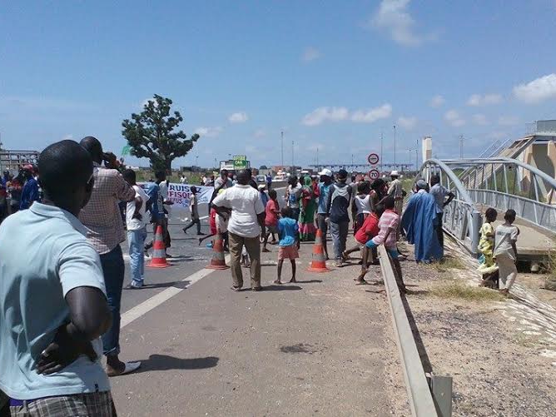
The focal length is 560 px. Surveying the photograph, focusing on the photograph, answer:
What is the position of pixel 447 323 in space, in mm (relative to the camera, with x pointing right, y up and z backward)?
(2186, -1483, -7253)

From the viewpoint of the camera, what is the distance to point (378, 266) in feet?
36.1

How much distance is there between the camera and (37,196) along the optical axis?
751 cm

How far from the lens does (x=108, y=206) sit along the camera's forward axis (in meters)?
5.09

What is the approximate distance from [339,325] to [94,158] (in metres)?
3.48

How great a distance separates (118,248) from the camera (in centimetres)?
494

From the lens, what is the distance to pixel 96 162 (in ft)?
16.2

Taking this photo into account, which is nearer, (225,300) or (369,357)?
(369,357)

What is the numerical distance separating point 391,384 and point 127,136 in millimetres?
61349

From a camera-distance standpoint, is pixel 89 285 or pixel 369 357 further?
pixel 369 357

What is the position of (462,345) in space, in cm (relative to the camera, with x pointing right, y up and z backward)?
(208, -154, -633)

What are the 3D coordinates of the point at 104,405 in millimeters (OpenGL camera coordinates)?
(-635, -722, -2069)

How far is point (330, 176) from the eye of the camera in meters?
12.4

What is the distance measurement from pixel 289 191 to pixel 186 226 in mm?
3862

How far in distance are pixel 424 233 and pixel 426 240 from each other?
16cm

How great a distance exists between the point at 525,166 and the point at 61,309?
61.2 feet

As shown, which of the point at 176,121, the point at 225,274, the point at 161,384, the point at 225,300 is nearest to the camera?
the point at 161,384

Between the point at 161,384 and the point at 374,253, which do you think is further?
the point at 374,253

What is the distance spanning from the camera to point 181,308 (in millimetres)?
7415

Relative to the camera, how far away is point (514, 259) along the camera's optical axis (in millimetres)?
9011

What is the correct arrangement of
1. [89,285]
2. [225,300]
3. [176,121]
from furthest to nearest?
[176,121] → [225,300] → [89,285]

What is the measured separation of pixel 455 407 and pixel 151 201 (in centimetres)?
713

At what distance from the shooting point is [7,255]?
79.3 inches
